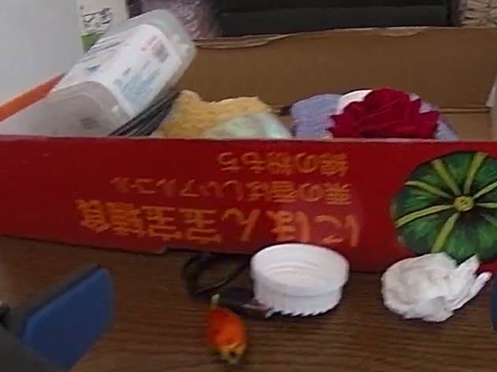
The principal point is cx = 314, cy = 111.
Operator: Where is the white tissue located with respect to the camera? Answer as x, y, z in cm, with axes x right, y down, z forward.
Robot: [5.0, 6.3, 23.1]
